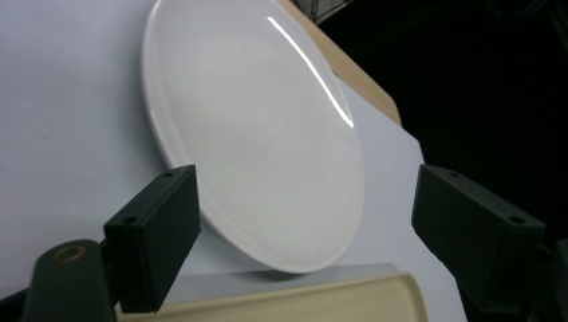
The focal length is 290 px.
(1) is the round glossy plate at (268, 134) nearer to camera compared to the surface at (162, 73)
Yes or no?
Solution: No.
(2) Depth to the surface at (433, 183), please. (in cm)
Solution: I'd estimate 9.1 centimeters.
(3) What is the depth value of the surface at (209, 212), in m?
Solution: The surface at (209, 212) sits about 0.138 meters away.
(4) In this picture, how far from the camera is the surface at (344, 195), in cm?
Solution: It's about 25.1 centimeters away.
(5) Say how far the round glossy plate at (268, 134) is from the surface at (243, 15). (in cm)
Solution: Approximately 9.4 centimeters.
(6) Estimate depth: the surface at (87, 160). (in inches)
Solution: 4.5 inches, roughly.
